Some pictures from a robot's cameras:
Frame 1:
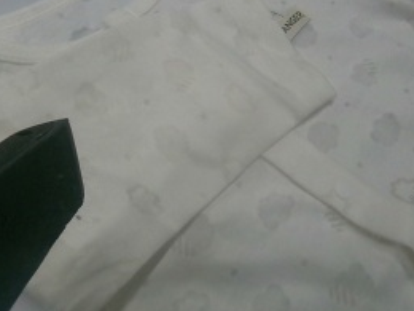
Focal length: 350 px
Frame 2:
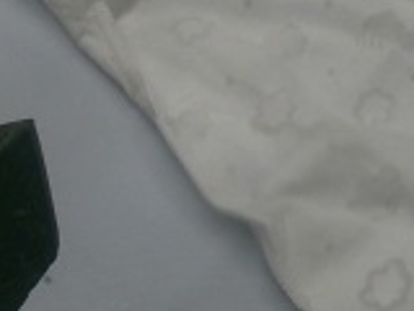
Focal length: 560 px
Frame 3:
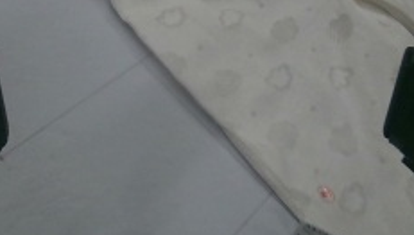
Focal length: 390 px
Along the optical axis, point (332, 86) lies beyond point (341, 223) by 0.033 m.
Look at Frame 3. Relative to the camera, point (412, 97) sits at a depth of 0.084 m.
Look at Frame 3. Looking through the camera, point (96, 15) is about 0.206 m away.
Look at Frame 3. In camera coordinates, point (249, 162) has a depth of 0.190 m.
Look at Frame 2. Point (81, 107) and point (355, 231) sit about 0.097 m from each other.
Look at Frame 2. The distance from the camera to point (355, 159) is 0.176 m.
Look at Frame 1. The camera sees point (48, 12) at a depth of 0.186 m.
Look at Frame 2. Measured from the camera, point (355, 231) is 0.166 m away.
